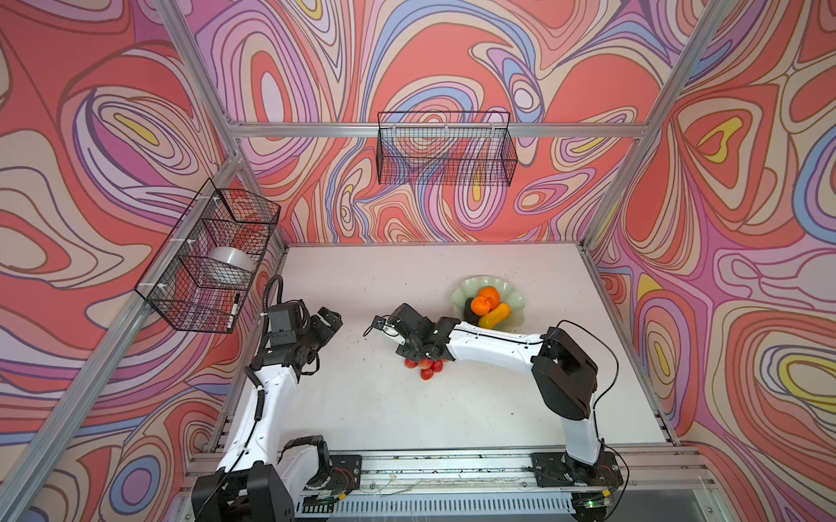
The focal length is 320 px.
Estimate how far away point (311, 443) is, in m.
0.650
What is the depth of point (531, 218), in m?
1.205
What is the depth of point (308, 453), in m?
0.618
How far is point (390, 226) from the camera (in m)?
1.224
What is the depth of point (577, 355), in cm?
52.1
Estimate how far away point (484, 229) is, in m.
1.252
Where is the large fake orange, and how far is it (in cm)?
(491, 293), 102.5 cm
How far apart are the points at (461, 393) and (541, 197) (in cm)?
73.0
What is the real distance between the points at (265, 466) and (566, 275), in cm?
106.5
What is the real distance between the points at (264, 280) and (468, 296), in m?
0.735
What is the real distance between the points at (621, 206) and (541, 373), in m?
0.867
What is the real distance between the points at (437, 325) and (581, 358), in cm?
27.1
